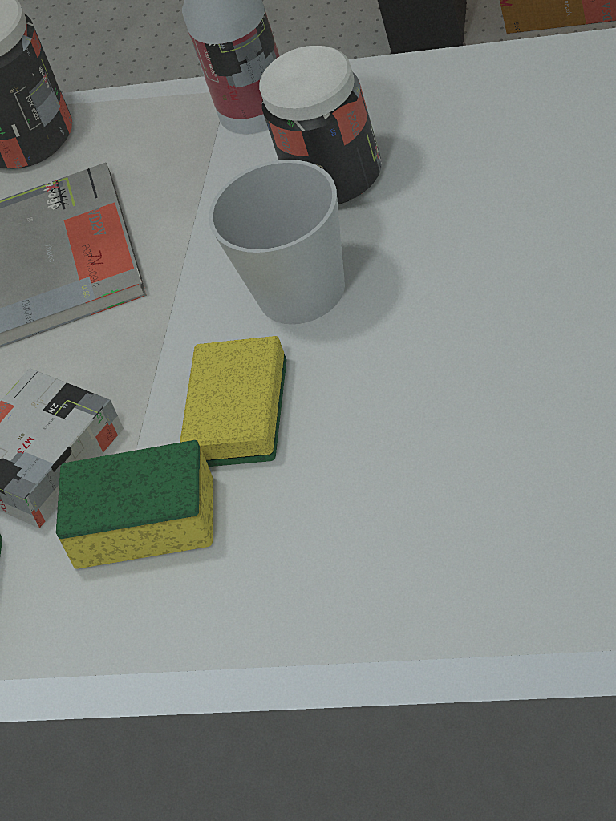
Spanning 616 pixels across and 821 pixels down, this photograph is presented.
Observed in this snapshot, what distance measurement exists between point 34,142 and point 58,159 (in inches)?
1.03

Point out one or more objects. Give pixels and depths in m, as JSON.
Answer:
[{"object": "jar", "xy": [321, 117], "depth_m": 1.466}, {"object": "box", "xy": [47, 440], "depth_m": 1.396}]

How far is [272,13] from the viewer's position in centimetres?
323.3

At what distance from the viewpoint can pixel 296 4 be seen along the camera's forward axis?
323.3 cm

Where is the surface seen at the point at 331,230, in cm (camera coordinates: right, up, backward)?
(1.5, 11.8, -140.8)

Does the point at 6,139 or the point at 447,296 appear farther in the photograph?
the point at 6,139

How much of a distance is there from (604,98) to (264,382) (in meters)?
0.345

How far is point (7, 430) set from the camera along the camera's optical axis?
1410 mm

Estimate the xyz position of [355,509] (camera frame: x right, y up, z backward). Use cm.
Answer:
(3.0, -6.2, -133.8)

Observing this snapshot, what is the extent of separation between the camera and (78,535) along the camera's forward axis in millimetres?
1332

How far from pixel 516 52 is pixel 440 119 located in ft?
0.274

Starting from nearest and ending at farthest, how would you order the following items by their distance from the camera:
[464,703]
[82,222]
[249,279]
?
[464,703] < [249,279] < [82,222]

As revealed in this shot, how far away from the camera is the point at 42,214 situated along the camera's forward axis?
5.163 feet

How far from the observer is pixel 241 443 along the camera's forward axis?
4.491 feet

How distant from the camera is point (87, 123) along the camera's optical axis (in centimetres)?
165.3

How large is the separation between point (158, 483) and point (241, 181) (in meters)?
0.231

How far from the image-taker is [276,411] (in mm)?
1394

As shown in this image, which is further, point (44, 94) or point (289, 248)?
point (44, 94)
